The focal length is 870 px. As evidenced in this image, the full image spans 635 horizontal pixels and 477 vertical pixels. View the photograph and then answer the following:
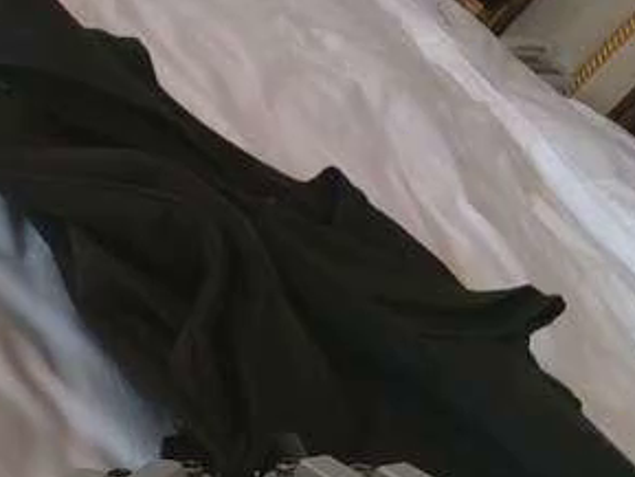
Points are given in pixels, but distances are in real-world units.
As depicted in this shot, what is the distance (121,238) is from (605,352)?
571 mm

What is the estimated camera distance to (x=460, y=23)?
1745 millimetres

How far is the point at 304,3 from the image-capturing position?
3.243ft

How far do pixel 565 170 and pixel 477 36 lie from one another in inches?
24.22

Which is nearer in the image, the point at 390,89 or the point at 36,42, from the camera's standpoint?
the point at 36,42

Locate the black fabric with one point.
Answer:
(262, 286)

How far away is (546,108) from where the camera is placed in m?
1.35

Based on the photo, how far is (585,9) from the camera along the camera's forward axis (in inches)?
103.78

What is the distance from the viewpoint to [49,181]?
27.0 centimetres

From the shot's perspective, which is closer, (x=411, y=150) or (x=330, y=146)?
(x=330, y=146)

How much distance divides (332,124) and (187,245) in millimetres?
428

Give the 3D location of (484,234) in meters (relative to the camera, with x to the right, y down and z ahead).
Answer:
(0.134, -0.003, 0.741)

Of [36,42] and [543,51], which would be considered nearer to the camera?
[36,42]

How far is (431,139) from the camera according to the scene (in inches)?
32.47

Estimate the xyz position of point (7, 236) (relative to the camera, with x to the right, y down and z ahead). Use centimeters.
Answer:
(-10.6, -0.1, 28.7)

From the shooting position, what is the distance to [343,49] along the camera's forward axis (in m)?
0.92

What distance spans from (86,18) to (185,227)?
271 millimetres

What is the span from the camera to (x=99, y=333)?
265 mm
